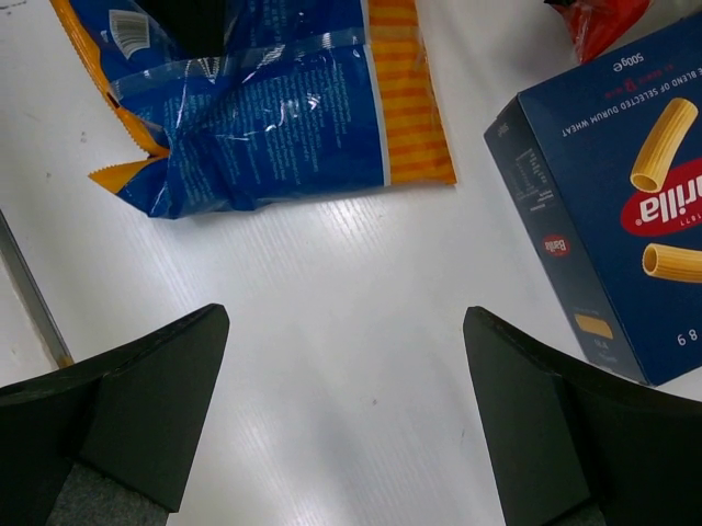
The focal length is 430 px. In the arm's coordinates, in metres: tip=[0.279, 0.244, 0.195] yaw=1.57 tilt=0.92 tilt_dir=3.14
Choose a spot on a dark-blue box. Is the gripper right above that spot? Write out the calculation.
Dark-blue box: pixel (598, 207)
Where the gripper would land: (354, 296)
Offset right in the picture: about 0.147 m
Offset up in the picture: about 0.055 m
Picture right, in the arm's axes = (cos(yaw), sin(yaw)) = (cos(1.57), sin(1.57)) = (0.001, 1.000)
Picture up, in the arm's axes = (-sin(yaw), cos(yaw)) = (-1.000, 0.001)
Move = offset right * picture right + offset up * picture up = 0.147 * (0.001, 1.000) + 0.055 * (-1.000, 0.001) = (-0.055, 0.147) m
Goal = tip + move = (0.279, 0.244) + (-0.055, 0.147) = (0.224, 0.391) m
Distance to move = sqrt((-0.055)^2 + 0.147^2) = 0.157 m
Lined up (within 0.02 m)? 0.157 >= 0.02, so no
